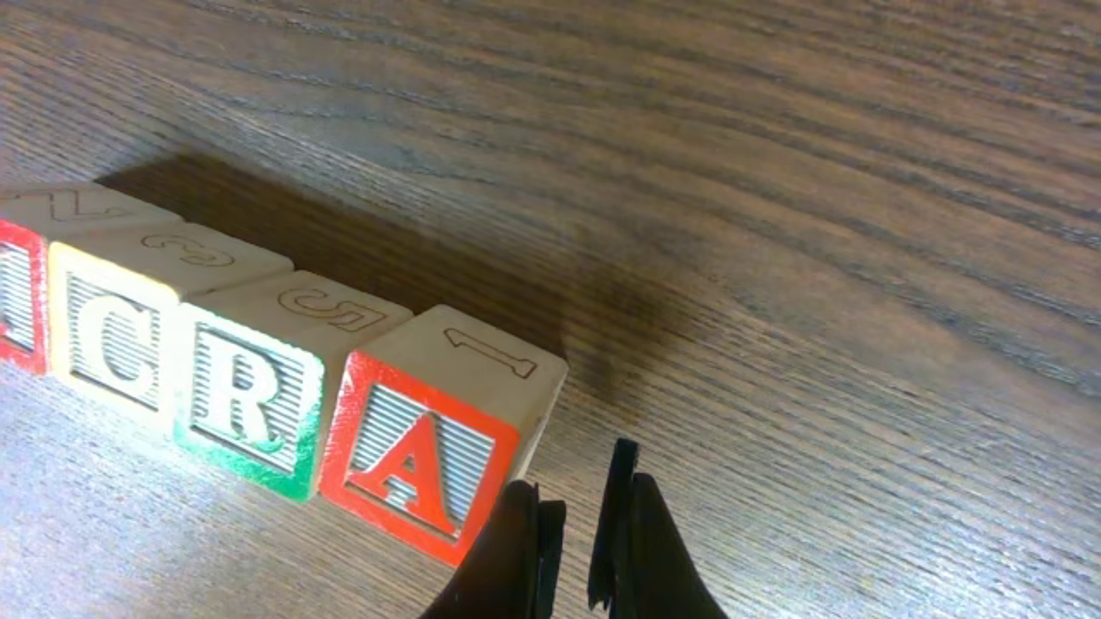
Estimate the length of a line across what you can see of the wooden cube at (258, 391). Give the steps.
True span ≈ 4.1 cm
Edge pixels: (223, 466), (314, 273)
Apparent span = √((314 - 223)² + (466 - 273)²) = 213 px
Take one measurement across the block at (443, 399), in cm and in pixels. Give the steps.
True span ≈ 4.1 cm
Edge pixels: (383, 528), (480, 321)
Apparent span = √((480 - 383)² + (528 - 321)²) = 229 px
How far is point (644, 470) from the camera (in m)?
0.111
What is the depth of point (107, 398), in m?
0.107
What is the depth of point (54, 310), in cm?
10.4
